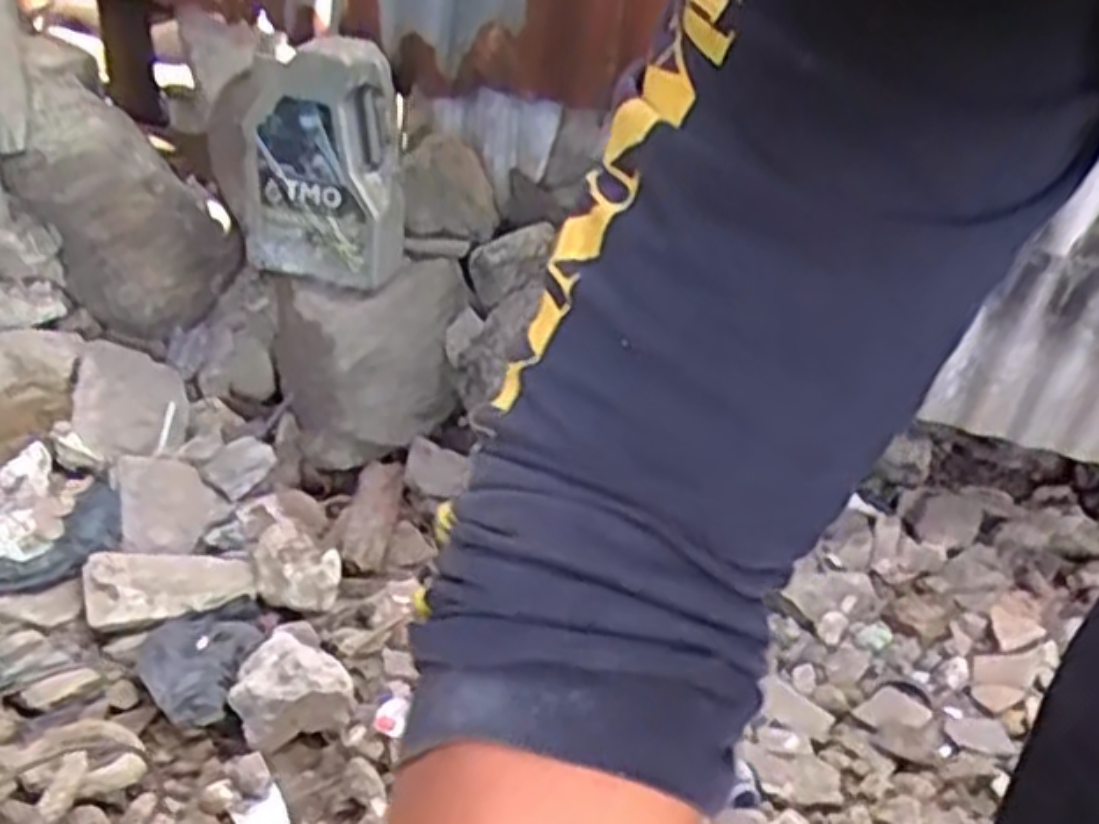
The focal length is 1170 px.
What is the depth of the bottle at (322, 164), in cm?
159.3
